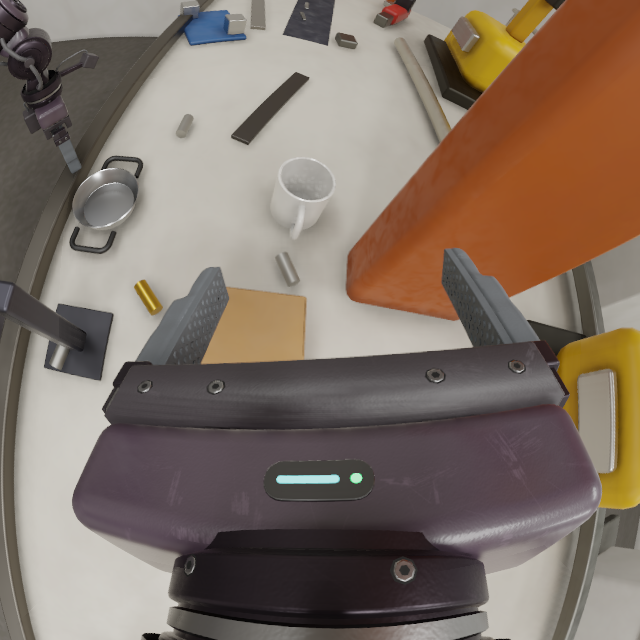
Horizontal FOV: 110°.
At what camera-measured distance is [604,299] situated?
1.63 m

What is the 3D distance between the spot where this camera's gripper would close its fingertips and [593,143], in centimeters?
22.7

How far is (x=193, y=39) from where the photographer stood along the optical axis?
601 mm

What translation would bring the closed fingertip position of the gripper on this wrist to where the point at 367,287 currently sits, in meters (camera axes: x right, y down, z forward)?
(0.063, -0.024, 0.320)

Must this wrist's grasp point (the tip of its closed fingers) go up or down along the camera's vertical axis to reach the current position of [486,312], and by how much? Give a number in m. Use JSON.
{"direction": "down", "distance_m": 0.020}

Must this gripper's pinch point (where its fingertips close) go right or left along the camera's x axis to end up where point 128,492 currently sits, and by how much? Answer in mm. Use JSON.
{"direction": "left", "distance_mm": 43}

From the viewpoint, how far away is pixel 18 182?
1190 millimetres

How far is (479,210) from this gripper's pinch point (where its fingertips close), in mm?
199

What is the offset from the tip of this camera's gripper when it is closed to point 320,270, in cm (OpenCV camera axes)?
(-0.5, -5.7, 37.4)

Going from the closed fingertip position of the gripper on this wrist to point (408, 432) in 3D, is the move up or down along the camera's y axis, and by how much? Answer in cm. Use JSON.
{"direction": "down", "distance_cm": 4.4}

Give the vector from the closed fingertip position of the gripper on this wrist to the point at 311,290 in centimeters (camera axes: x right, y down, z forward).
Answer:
(-1.9, -2.3, 36.0)

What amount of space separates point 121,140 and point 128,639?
0.87m

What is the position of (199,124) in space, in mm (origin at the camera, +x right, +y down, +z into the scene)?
(-238, -386, 549)

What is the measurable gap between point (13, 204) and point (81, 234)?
151.9 centimetres

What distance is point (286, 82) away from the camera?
63.4 cm

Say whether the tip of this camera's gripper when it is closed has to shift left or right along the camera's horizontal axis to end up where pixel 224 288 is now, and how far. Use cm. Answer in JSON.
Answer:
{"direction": "left", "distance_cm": 5.4}

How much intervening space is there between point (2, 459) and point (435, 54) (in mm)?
1518

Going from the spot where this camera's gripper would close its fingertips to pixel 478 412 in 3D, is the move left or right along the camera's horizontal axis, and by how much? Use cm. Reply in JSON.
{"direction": "right", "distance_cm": 2.7}

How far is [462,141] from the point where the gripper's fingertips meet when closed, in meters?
0.22

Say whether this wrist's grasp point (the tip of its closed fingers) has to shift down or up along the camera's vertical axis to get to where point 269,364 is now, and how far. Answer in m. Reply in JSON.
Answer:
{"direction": "down", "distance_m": 0.034}
